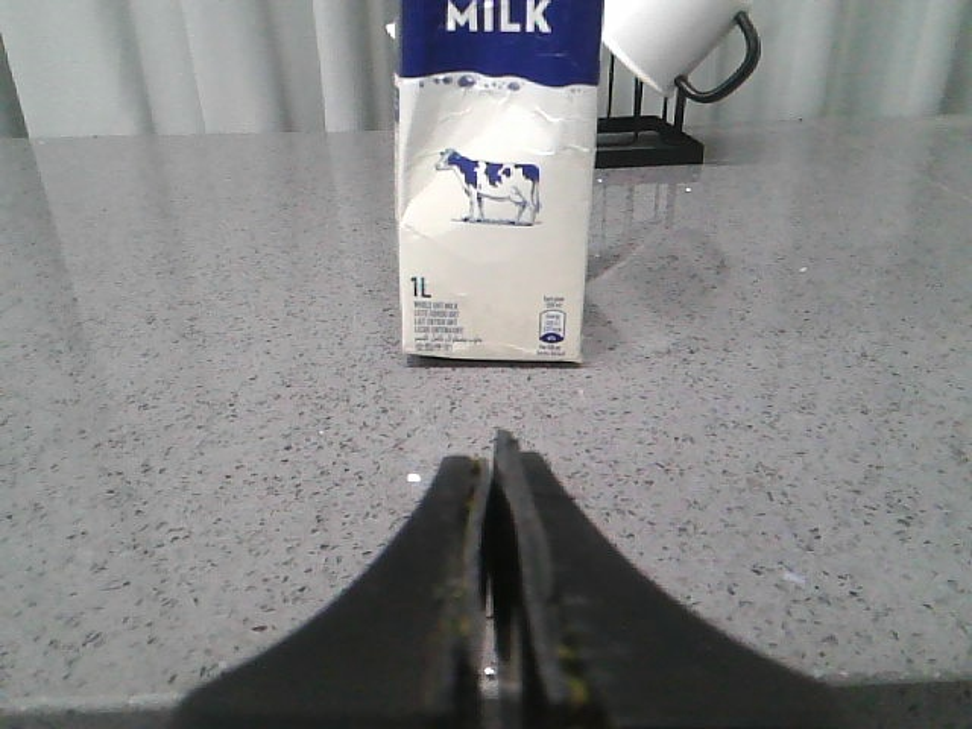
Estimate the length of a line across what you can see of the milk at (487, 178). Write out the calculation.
Real size ≈ 7.1 cm
Edge pixels: (396, 176), (592, 181)
Apparent size = √((592 - 396)² + (181 - 176)²) = 196 px
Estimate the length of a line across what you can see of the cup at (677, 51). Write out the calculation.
Real size ≈ 10.3 cm
Edge pixels: (612, 51), (760, 51)
Apparent size = 760 - 612 = 148 px
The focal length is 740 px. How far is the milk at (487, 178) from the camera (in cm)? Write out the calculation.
Depth = focal length · real size / apparent size = 740 · 7.1 / 196 = 26.8 cm
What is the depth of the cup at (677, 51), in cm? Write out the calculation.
Depth = focal length · real size / apparent size = 740 · 10.3 / 148 = 51.5 cm
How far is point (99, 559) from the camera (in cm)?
21.1
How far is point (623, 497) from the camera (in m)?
0.23
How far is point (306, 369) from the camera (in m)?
0.31
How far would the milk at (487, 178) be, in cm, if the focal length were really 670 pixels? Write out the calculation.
Depth = focal length · real size / apparent size = 670 · 7.1 / 196 = 24.3 cm
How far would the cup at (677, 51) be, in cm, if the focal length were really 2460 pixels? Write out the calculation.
Depth = focal length · real size / apparent size = 2460 · 10.3 / 148 = 171.2 cm
